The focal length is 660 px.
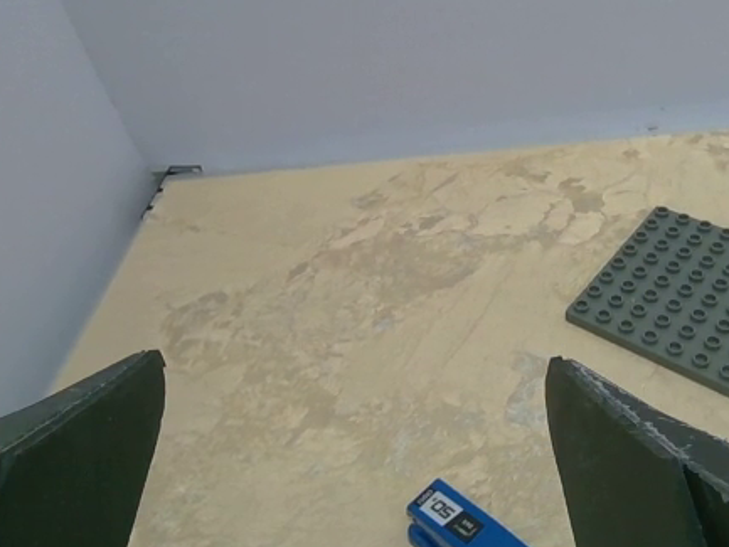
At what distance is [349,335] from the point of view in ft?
1.54

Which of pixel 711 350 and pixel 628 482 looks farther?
pixel 711 350

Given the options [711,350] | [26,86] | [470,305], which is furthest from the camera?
[26,86]

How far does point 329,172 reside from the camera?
624 mm

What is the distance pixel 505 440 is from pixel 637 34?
37.1 cm

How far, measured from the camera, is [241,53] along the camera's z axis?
0.61m

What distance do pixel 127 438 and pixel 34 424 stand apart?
0.095 ft

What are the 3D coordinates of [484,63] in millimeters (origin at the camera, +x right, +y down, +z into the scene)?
(107, -188, 581)

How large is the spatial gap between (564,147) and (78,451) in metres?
0.54

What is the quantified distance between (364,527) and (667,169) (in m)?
0.37

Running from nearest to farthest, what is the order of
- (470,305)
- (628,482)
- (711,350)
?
(628,482) < (711,350) < (470,305)

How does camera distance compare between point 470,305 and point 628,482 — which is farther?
point 470,305

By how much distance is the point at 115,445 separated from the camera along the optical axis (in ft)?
0.41

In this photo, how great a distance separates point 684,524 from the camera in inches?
3.19

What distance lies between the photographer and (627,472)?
0.10m

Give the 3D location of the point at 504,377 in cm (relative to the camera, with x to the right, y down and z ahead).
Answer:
(8.9, 6.6, 41.5)

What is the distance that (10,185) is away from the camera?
0.53 metres

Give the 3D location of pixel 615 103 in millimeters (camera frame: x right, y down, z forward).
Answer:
(229, -155, 587)

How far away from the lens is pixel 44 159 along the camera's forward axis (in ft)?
1.85

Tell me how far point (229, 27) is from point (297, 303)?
271 mm

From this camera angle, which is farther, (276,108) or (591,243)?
(276,108)

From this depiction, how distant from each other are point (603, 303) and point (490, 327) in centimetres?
7.6

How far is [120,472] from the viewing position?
0.412 feet
